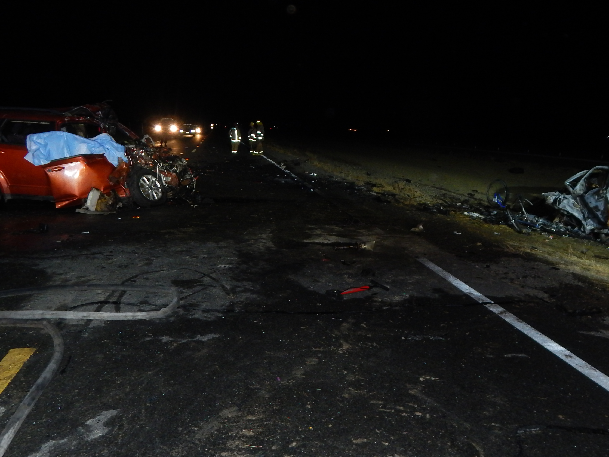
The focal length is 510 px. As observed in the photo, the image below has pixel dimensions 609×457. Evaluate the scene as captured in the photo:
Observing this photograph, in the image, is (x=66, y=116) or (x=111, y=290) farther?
(x=66, y=116)

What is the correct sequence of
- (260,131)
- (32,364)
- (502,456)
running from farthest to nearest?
(260,131) → (32,364) → (502,456)

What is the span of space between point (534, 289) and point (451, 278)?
927 mm

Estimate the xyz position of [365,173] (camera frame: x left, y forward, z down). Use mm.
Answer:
(-2389, 19662, -2162)

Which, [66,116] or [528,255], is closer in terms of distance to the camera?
[528,255]

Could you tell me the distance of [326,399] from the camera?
335 centimetres

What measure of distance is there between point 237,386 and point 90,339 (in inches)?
57.1

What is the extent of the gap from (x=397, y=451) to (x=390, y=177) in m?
16.2

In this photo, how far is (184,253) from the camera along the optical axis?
6.85m

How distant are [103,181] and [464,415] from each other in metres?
8.23

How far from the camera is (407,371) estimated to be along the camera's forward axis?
374 cm

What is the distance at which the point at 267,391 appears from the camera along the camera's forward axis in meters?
3.44

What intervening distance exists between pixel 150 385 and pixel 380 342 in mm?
1856

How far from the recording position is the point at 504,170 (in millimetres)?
22484

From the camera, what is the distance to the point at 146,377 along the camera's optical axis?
3.59 m

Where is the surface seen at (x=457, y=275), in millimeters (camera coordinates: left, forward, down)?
(-1863, 6120, 577)

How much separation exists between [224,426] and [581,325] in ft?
11.6

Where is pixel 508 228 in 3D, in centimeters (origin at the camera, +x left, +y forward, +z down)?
(-403, 984, 0)

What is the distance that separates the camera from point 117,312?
471 cm

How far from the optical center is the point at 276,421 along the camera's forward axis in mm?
3103

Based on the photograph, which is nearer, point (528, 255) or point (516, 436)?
point (516, 436)

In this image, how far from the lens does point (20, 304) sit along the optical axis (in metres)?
4.86

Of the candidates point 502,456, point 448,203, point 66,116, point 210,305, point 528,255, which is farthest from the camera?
point 448,203
